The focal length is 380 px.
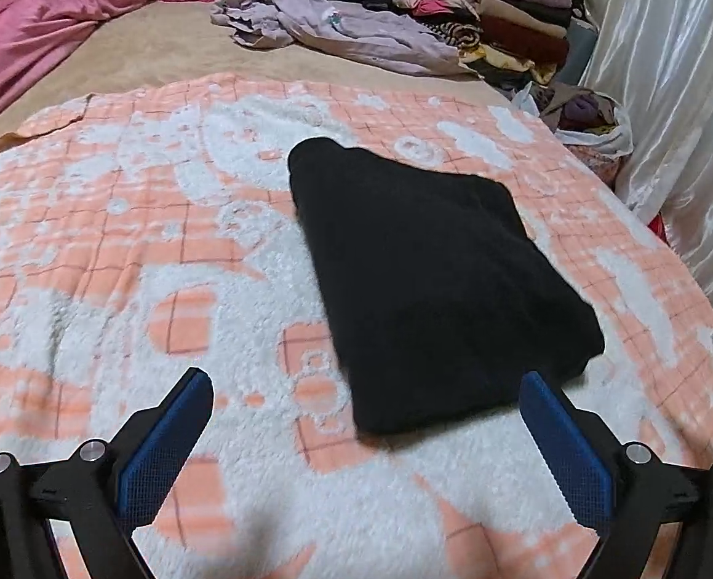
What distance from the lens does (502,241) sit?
263mm

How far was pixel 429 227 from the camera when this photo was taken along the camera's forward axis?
0.257m

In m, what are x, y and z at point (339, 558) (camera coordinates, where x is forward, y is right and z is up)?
(0.159, -0.010, -0.139)

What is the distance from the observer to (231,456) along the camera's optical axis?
0.188m

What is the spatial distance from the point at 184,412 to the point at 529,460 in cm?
21.8

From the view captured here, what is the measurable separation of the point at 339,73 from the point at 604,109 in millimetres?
1279

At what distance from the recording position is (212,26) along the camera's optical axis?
0.771 m

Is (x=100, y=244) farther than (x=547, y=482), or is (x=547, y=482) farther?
(x=100, y=244)

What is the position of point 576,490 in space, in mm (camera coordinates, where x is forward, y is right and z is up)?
(68, 50, -47)

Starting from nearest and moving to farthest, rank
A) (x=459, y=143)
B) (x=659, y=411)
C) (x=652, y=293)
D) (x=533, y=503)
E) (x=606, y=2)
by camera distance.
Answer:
1. (x=533, y=503)
2. (x=659, y=411)
3. (x=652, y=293)
4. (x=459, y=143)
5. (x=606, y=2)

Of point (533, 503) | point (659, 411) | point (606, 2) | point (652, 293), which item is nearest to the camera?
point (533, 503)

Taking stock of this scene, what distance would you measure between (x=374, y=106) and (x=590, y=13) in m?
1.863

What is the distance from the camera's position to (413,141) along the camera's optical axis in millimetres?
469

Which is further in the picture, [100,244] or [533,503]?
[100,244]

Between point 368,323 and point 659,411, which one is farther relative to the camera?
point 659,411

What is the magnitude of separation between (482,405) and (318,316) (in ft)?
0.418

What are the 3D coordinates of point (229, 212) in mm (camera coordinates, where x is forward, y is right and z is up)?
(313, -111, 66)

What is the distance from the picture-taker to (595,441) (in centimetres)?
7.0

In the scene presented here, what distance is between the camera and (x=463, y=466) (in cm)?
20.7

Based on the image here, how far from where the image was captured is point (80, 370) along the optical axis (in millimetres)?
192

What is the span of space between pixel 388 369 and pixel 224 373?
0.333 ft

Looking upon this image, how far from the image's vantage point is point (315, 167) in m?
0.295

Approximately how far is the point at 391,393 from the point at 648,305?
1.201 feet
